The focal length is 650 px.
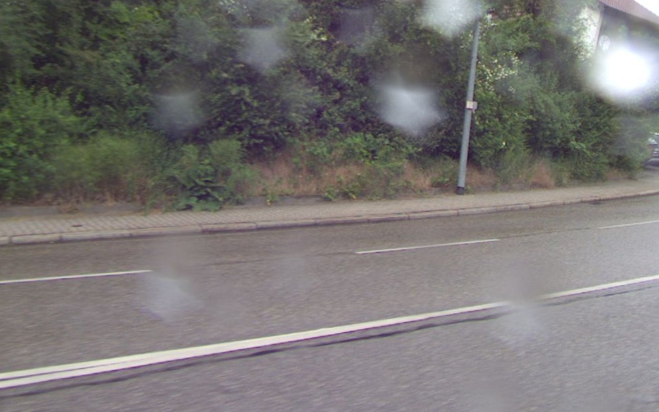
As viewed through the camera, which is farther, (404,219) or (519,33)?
(519,33)

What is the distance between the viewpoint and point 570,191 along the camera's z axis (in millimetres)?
18478

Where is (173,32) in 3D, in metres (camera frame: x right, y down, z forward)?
(-3.46, -3.66, 14.08)

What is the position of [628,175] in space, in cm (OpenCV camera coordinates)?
(1048, -107, 2331)

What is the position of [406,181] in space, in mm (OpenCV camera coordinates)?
(1981, -605, 16983)

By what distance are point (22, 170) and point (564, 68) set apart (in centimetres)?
1842

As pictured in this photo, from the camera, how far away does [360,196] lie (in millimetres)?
15397

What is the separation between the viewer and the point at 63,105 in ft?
45.2

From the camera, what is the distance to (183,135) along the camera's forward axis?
15.7 m

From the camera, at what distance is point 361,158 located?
53.9 feet

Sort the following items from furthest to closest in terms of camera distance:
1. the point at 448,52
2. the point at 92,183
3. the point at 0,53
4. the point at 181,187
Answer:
the point at 448,52, the point at 181,187, the point at 92,183, the point at 0,53

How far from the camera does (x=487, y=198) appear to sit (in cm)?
1637

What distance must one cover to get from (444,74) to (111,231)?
10222 mm

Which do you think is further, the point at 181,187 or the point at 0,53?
the point at 181,187

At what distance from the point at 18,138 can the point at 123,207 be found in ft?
7.51

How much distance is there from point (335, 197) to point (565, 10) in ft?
40.4

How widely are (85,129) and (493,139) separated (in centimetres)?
1120

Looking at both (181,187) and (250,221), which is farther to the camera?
(181,187)

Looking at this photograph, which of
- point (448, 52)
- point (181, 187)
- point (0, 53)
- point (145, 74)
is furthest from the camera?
point (448, 52)

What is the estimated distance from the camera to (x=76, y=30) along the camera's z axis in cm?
1370

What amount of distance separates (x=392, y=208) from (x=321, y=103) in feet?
13.9

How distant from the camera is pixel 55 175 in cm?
1222

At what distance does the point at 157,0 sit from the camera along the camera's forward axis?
593 inches
